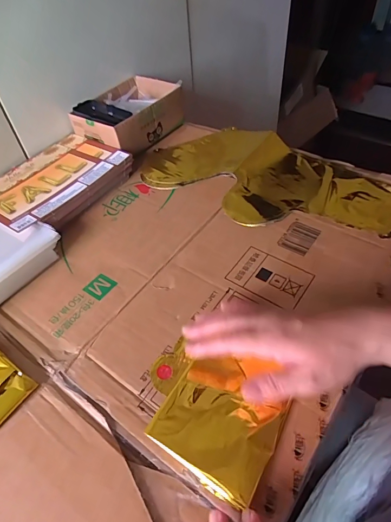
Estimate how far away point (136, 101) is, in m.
0.618
